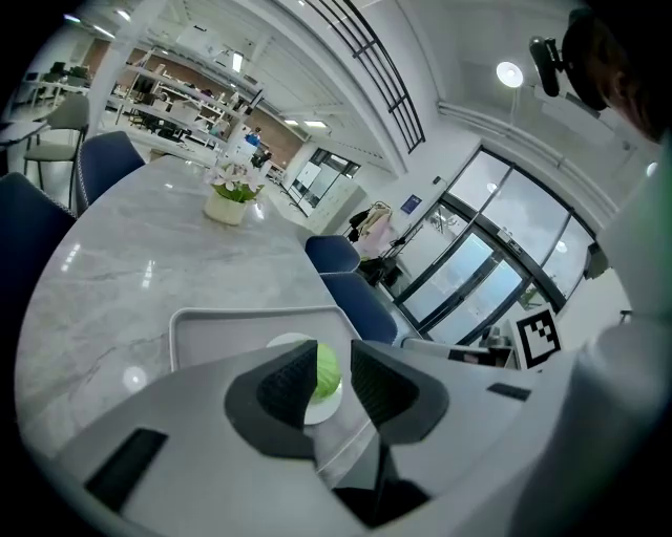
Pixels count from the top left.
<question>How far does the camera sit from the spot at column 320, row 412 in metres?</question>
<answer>0.18</answer>
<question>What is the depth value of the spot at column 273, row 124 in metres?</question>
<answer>4.36</answer>
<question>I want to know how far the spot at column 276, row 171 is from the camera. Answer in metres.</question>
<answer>5.68</answer>
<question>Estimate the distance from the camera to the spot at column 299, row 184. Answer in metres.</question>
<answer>5.53</answer>
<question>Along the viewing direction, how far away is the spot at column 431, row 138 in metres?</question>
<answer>3.08</answer>
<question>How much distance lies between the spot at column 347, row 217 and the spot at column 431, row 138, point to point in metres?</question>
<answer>3.14</answer>
